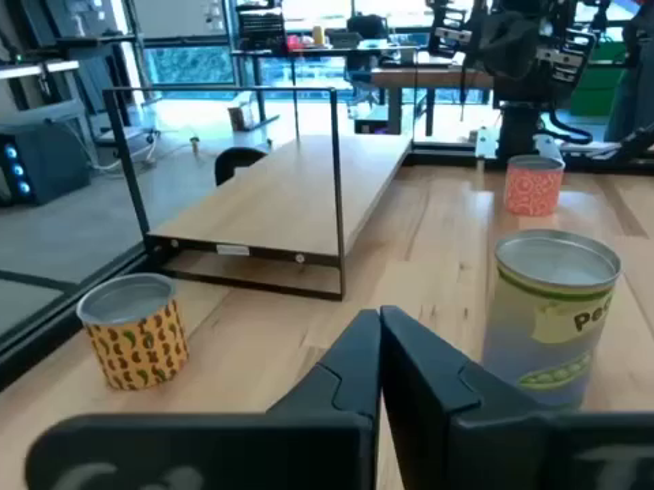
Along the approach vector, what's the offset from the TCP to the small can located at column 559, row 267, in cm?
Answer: I'd say 12.1 cm.
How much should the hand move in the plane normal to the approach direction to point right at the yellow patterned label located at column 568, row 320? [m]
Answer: In the gripper's frame, pointing the fingers straight at the yellow patterned label located at column 568, row 320 calls for a shift of 0.109 m right and 0.056 m down.
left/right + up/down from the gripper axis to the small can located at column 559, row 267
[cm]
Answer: To line the gripper up with the small can located at column 559, row 267 in its own frame, it should move 10.9 cm right and 3.4 cm down.
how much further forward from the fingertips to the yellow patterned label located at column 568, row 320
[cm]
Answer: Approximately 10.4 cm.
